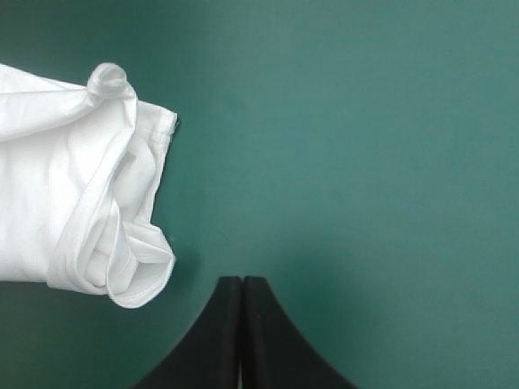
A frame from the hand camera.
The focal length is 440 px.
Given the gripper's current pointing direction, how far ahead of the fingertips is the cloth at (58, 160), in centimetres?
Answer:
Something like 19.8 centimetres.
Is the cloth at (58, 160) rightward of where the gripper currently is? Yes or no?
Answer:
no
